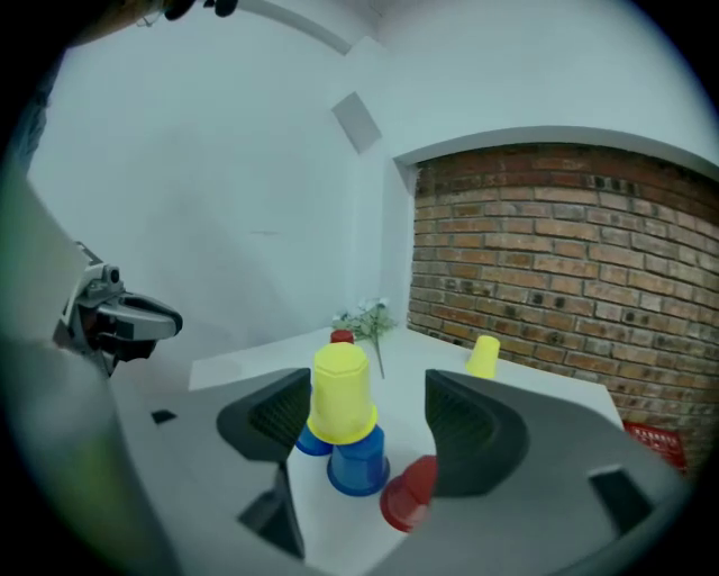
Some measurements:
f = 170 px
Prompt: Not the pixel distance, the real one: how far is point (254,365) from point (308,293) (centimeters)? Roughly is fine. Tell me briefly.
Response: It comes to 32 cm.

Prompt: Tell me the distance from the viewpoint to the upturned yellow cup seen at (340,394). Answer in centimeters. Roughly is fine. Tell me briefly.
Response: 7 cm.

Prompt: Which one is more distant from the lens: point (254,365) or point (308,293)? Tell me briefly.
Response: Probably point (308,293).

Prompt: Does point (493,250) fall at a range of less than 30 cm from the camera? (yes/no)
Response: no

